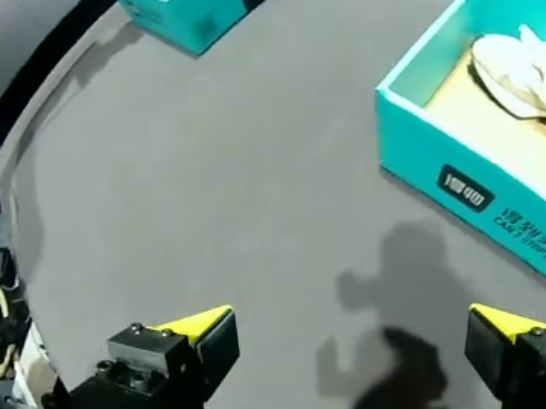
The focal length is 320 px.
Distance (the spot at pixel x=314, y=347, the spot at pixel x=330, y=125) (mm)	278
closest to lens, the spot at pixel x=307, y=324 or the spot at pixel x=434, y=164	spot at pixel x=434, y=164
how much farther the spot at pixel x=93, y=79 is than the spot at pixel x=314, y=347 (mm)	341
the spot at pixel x=330, y=125 observed depth (mm)	413
the spot at pixel x=218, y=172 depth value (mm)	446
est. distance the spot at pixel x=434, y=164 to the spot at pixel x=93, y=79 (mm)	778
depth to the spot at pixel x=306, y=250 (mm)	370
